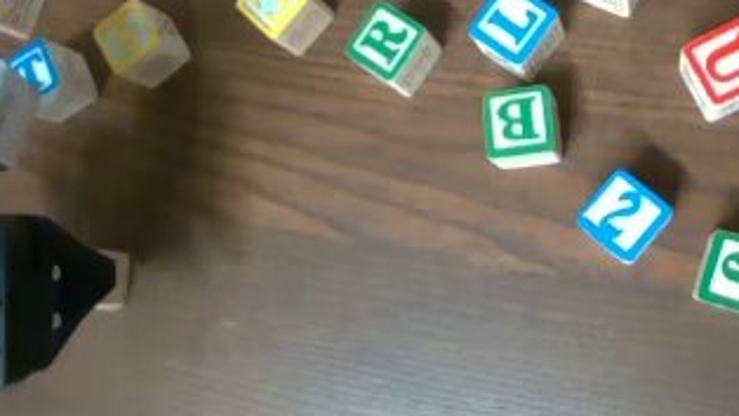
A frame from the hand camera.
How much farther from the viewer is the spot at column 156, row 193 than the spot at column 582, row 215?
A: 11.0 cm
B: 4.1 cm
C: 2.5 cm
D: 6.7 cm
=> A
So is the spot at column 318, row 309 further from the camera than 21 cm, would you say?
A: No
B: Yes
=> B
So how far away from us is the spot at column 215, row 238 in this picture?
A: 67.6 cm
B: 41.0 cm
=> B
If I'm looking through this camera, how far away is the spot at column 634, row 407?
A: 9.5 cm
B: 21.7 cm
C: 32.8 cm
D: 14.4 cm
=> C
